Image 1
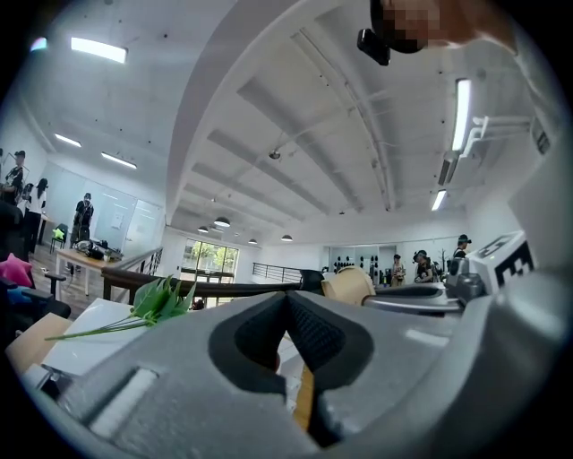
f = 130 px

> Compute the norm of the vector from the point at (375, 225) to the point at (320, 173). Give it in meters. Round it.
3.1 m.
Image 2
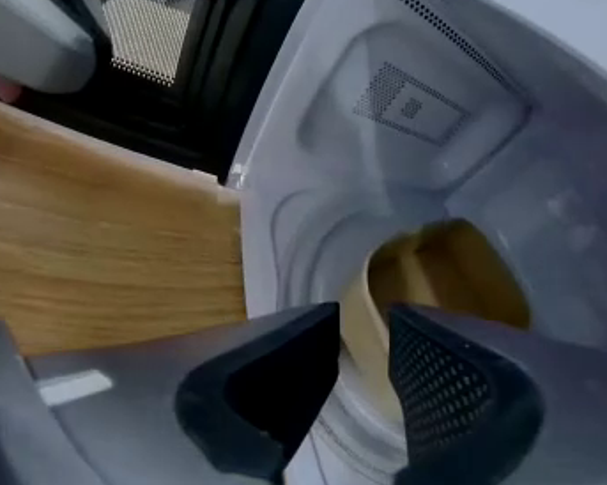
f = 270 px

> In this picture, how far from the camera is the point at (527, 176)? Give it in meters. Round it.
0.2 m.
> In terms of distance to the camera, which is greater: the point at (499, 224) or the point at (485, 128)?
The point at (499, 224).
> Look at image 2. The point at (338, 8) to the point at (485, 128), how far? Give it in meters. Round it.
0.2 m.
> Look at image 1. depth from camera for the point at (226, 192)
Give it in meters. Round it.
4.5 m.
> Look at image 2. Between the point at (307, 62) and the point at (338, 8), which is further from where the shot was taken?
The point at (307, 62).
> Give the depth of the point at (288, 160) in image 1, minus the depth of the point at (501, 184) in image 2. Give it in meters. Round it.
2.9 m.
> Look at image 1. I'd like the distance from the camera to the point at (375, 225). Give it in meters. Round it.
4.7 m.
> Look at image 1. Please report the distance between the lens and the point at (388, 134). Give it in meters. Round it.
1.8 m.
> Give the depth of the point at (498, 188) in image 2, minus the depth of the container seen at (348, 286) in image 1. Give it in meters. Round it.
0.1 m.
